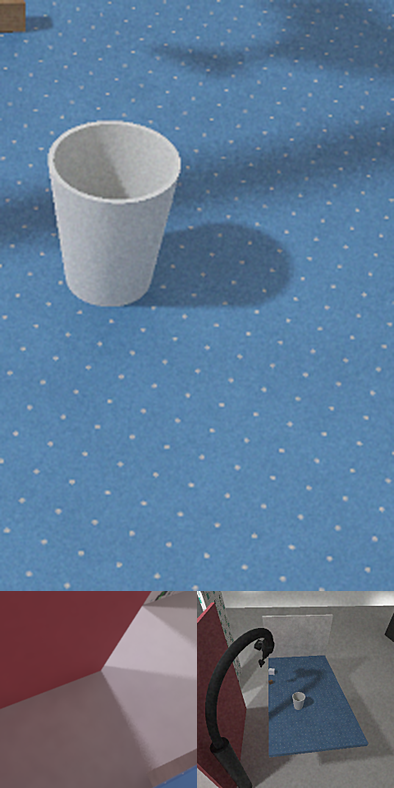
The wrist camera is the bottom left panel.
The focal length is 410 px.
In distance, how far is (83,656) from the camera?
3.268 ft

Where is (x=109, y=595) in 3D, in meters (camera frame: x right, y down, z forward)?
(0.019, -0.169, 0.749)

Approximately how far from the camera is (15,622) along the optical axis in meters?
0.677

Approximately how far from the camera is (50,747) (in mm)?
1065

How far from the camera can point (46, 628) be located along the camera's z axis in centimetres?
75.6

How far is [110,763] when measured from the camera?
1.089m

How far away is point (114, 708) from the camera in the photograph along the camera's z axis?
1.149m

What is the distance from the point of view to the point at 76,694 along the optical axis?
44.69 inches

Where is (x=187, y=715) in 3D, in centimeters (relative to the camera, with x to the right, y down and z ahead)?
(25.8, 7.5, 119.9)

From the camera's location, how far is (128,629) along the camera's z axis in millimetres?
1253

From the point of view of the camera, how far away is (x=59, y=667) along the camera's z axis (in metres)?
0.987

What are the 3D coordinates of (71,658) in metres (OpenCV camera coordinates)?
(-0.062, -0.072, 0.966)
